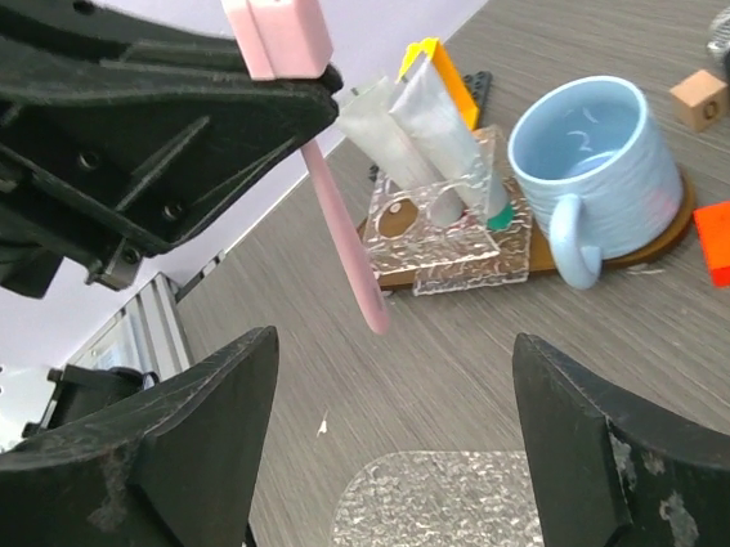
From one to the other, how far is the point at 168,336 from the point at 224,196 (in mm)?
555

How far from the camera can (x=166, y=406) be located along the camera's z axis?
0.306 ft

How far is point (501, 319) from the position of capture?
44.2cm

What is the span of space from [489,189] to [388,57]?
1.448 feet

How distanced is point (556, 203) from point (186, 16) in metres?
0.513

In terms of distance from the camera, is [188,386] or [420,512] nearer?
[188,386]

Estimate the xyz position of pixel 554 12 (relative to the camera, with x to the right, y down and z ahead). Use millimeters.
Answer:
(215, -296, 617)

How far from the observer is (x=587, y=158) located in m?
0.410

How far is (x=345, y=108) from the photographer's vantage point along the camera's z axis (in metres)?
0.383

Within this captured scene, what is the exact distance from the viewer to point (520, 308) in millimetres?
438

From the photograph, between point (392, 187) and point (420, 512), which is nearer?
point (420, 512)

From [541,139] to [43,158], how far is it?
32.0 cm

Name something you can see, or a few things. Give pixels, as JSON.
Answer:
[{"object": "clear holder", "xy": [452, 245]}, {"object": "blue mug", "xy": [592, 162]}]

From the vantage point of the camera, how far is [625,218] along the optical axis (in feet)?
1.150

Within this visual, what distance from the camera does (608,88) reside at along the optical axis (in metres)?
0.363

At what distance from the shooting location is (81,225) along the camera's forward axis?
0.196m

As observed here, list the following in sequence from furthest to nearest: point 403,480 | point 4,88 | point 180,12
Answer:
1. point 180,12
2. point 403,480
3. point 4,88

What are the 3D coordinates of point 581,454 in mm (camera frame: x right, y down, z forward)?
(36, 30, 89)
